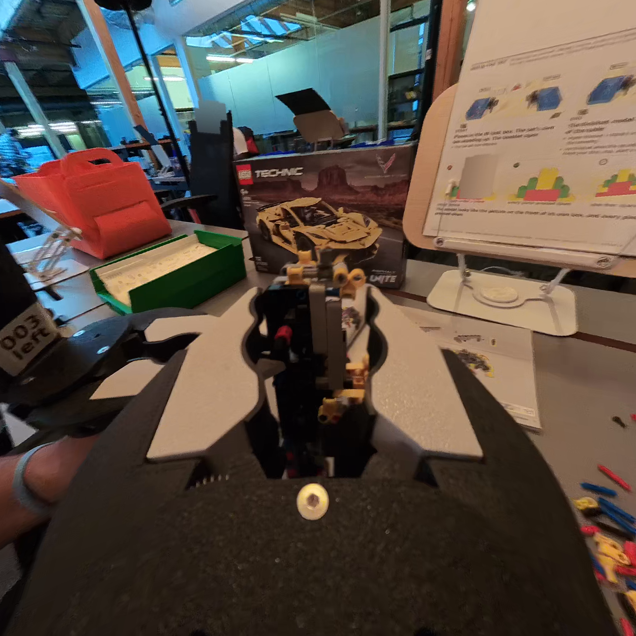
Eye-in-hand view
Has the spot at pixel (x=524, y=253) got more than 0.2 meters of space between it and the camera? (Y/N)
Y.

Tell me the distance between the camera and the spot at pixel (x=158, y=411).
0.071 meters.

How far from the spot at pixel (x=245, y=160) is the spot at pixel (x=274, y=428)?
0.570 meters.

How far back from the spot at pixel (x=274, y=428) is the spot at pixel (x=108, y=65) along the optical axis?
3.670 meters.

